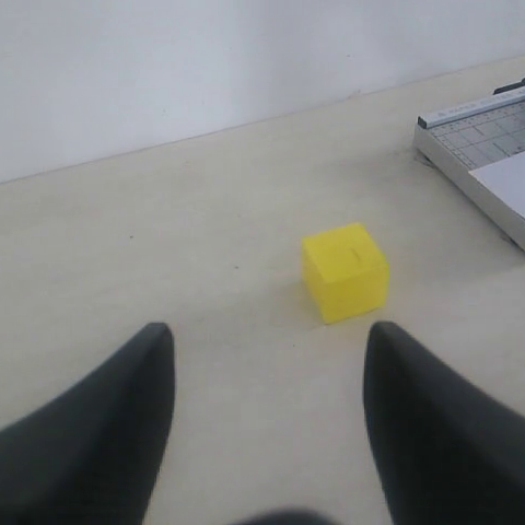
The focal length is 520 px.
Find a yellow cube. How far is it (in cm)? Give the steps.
Position in the image: (345, 265)
Edges: (333, 230), (358, 312)
Size in pixels = sqrt((358 - 333)**2 + (312 - 230)**2) = 86 px
Actual size ~ 8.1 cm
Depth = focal length * actual size / size in pixels = 520 * 8.1 / 86 = 49.0 cm
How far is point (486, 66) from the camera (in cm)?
81.4
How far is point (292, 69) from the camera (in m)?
0.72
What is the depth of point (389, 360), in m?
0.11
